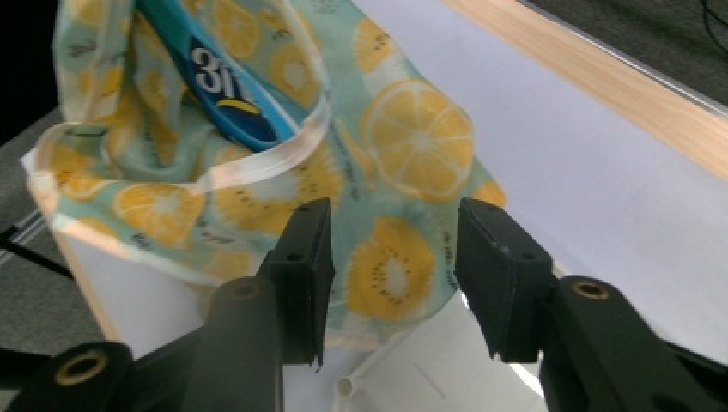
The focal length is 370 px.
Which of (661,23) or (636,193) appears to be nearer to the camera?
(636,193)

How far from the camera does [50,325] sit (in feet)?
3.621

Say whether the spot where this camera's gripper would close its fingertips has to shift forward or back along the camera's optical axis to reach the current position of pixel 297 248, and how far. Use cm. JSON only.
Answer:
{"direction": "back", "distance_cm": 3.4}

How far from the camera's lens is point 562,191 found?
1.123ft

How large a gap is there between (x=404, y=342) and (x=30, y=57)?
1424 millimetres

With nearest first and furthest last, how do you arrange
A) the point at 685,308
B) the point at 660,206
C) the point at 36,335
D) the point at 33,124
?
the point at 685,308
the point at 660,206
the point at 36,335
the point at 33,124

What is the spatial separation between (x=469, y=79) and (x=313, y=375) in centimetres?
33.1

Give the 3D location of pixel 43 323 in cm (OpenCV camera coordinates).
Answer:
(-95.6, 35.4, 110.9)

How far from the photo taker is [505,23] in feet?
1.398

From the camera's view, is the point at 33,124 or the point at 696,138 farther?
the point at 33,124

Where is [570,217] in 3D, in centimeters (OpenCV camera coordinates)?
(18.6, 1.1, 33.3)

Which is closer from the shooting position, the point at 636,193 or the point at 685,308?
the point at 685,308

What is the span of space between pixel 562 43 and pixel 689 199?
20.4cm

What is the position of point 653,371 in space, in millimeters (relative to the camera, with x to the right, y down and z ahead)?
(39, 22, 50)

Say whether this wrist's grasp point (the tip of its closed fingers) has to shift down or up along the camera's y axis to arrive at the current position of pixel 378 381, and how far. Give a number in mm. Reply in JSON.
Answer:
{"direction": "down", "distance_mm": 140}

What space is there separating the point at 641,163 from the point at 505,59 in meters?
0.169

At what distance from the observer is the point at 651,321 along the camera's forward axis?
296mm

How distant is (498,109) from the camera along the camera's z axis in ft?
1.251

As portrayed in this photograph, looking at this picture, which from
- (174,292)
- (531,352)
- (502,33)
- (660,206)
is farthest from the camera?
(502,33)

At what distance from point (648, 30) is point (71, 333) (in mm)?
1955

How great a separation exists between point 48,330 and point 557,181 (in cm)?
140.0

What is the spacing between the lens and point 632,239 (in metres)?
0.319

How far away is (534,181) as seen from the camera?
35.0 centimetres

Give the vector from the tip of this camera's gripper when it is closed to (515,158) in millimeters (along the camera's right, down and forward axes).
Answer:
(139, -52, 248)

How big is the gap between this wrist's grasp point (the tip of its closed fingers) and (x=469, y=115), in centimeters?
30.6

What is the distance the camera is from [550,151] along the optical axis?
35.7 centimetres

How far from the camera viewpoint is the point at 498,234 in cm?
8.2
